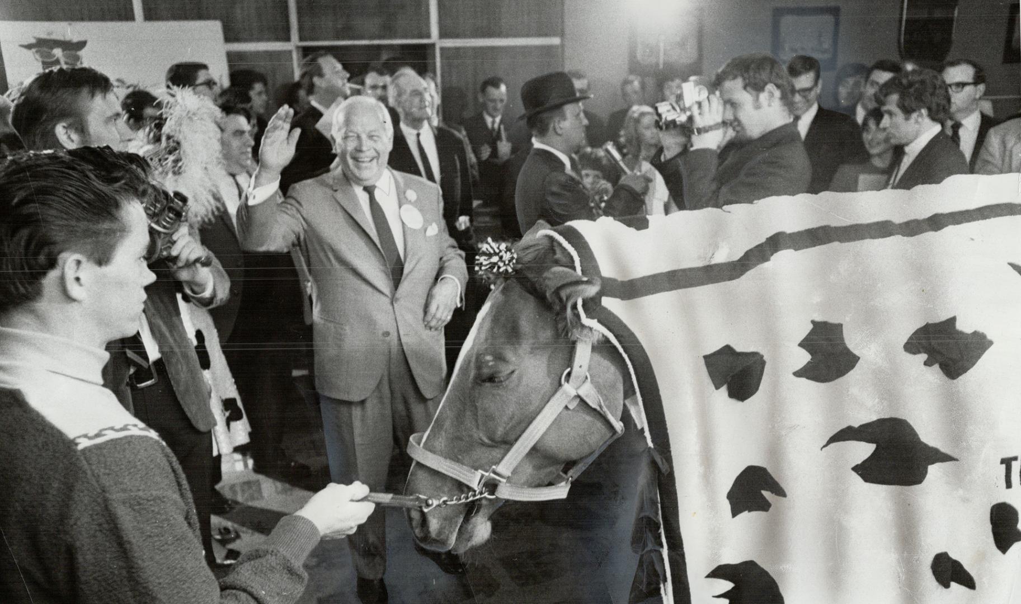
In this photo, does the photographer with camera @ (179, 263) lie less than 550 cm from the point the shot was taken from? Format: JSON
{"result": true}

